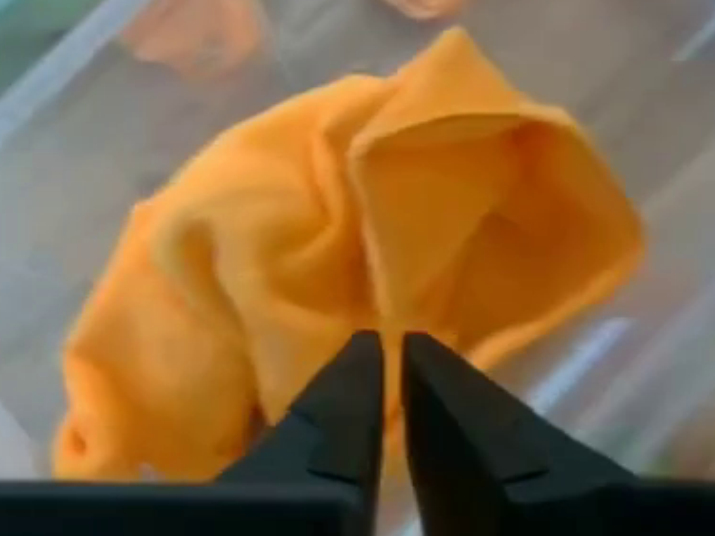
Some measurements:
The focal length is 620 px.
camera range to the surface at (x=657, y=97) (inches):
11.4
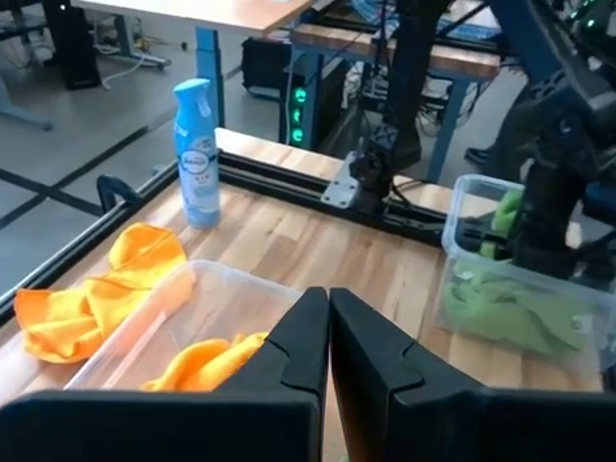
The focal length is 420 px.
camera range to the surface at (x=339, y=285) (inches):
24.9
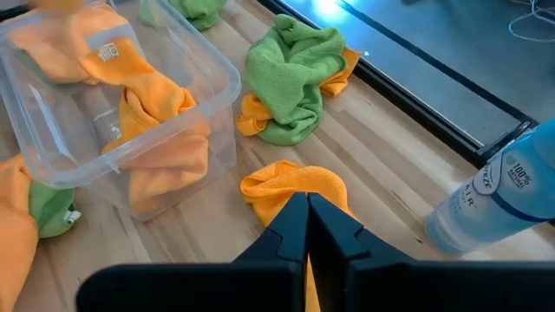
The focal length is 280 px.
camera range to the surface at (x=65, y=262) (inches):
12.6
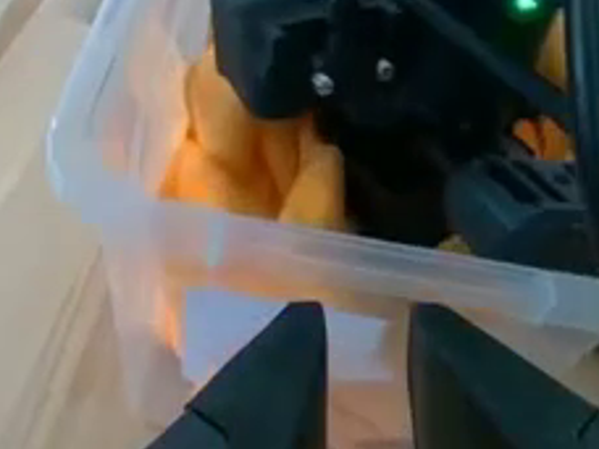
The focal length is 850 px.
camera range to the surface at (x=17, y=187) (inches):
16.0
